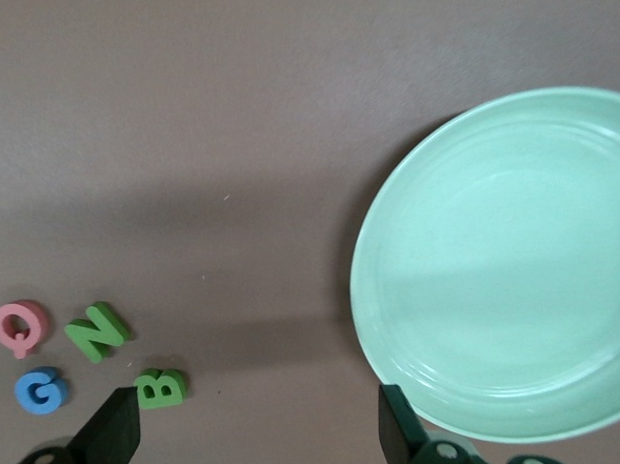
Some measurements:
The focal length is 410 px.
Is the pale mint green plate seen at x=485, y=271 less than 10 cm from the gripper's fingertips? -> no
Is the pink Q-shaped letter positioned less than 33 cm from the arm's fingertips? -> yes
